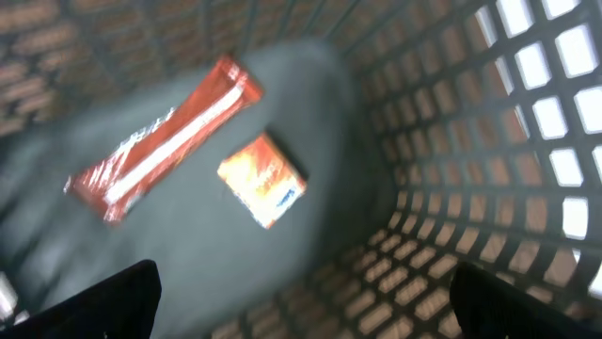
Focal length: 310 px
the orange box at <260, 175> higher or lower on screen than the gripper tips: Higher.
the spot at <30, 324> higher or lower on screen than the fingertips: Lower.
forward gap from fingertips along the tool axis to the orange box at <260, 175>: 7 inches.
